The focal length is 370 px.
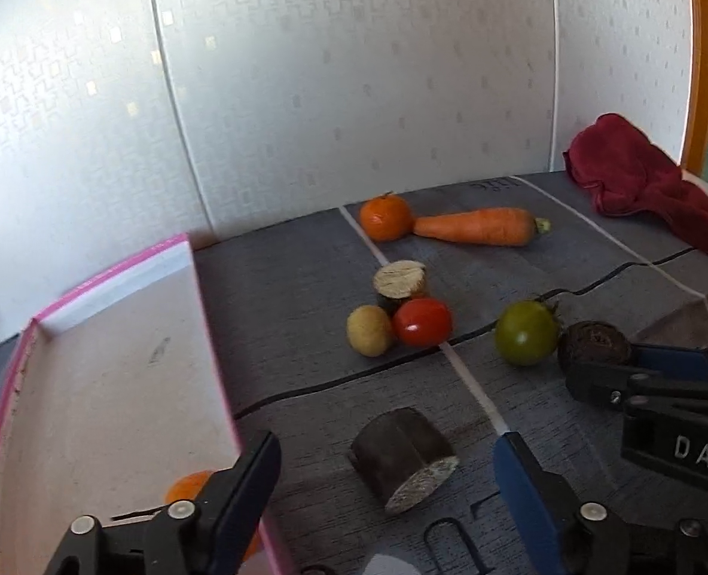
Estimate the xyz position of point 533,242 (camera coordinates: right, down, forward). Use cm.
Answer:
(13.7, -3.8, 25.9)

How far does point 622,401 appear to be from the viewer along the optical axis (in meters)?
0.104

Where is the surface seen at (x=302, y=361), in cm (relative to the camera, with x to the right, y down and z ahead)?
(-2.8, 4.0, 19.6)

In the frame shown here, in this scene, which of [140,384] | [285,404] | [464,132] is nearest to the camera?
[285,404]

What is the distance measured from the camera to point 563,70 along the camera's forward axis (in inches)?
12.79

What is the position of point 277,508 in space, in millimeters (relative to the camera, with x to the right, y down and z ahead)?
(-33, 89, 129)

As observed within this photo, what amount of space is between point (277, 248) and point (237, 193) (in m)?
0.072

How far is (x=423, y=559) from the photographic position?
10.5cm

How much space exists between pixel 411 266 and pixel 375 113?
18.2 cm

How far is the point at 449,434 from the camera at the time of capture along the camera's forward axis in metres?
0.147

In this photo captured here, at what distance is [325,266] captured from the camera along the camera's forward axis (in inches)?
10.68

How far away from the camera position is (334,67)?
11.07 inches

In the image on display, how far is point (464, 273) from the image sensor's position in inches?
9.31

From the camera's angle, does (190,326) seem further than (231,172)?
No

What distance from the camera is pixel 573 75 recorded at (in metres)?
0.329

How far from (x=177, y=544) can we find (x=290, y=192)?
1.030ft

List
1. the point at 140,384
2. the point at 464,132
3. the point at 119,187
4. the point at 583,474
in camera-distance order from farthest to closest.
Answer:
the point at 464,132 > the point at 119,187 > the point at 140,384 > the point at 583,474

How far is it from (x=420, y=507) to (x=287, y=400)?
0.083 meters

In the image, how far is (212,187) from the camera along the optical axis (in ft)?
1.017

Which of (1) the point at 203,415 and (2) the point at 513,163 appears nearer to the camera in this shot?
(1) the point at 203,415

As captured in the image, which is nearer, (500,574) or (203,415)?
(500,574)

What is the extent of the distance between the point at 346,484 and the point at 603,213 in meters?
0.326

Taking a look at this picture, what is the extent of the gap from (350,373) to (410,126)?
0.253 meters
